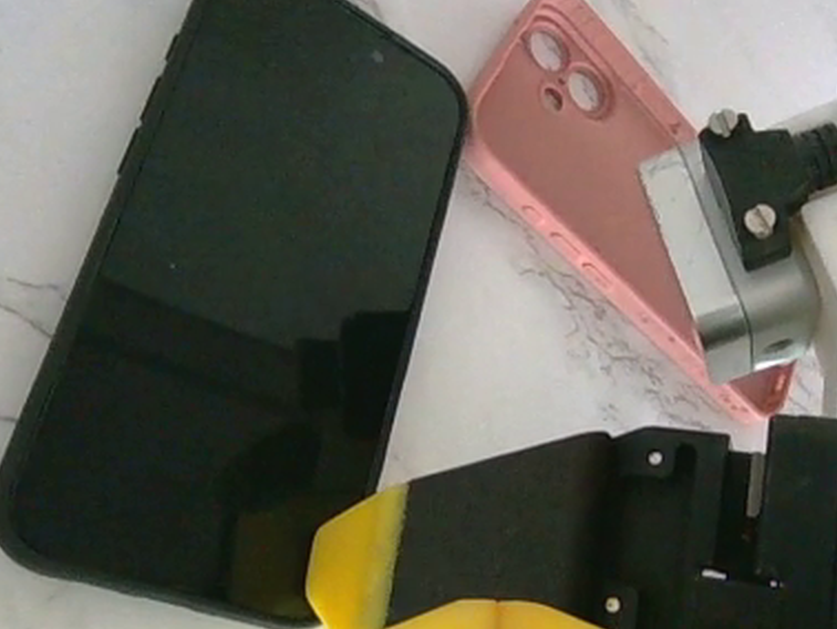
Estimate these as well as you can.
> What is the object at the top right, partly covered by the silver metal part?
It is a pink phone case.
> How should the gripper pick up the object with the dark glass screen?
Gently by its side edges
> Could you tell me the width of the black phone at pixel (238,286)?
73 millimeters
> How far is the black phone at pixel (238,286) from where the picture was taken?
188 millimeters
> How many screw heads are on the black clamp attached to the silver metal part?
Two screw heads
